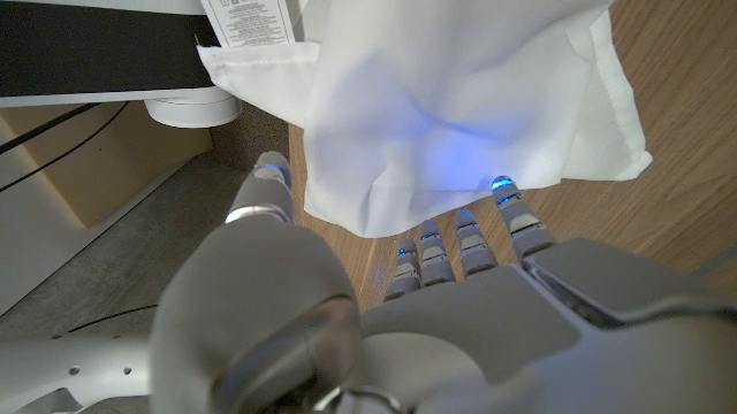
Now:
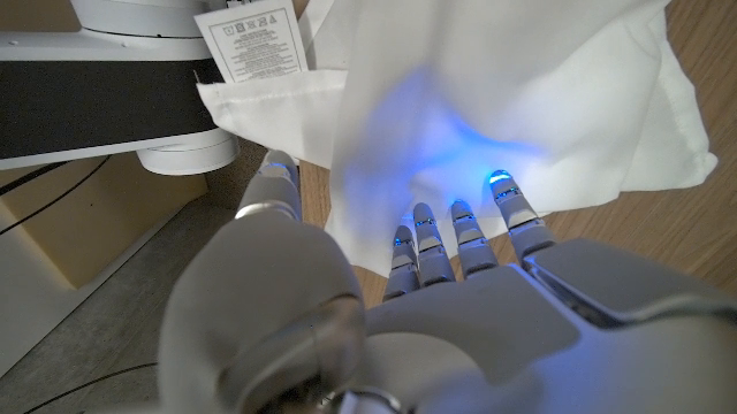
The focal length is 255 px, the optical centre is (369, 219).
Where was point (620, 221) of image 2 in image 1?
[569, 206]
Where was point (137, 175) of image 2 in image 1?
[146, 125]
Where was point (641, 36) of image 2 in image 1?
[578, 40]
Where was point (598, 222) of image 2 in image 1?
[550, 205]
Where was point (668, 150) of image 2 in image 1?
[609, 145]
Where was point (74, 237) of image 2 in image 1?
[84, 179]
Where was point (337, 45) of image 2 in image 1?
[323, 20]
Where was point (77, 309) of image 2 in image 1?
[88, 247]
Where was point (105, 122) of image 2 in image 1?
[115, 69]
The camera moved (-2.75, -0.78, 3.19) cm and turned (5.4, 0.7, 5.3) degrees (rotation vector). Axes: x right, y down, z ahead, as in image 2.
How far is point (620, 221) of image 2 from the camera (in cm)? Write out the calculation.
Match in image 1: (569, 206)
Lens distortion: small
Without the rotation = (569, 206) rotated by (-5.4, -0.7, -5.3) degrees = (562, 212)
Disparity in x = 562 − 620 = -58 px
Pixels from centre = 562 − 369 = 193 px
Depth = (focal length × move right − pixels from centre × move ahead) ÷ disparity = (255 × (-2.75) − 193 × 3.19) ÷ (-58) = (-701.25 − 615.67) ÷ (-58) = -1316.92 ÷ (-58) = 22.7 cm
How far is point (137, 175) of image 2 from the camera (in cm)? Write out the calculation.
Match in image 1: (146, 125)
Lens distortion: small, but non-square pixels can throw off triangulation
Depth ≈ 91.9 cm
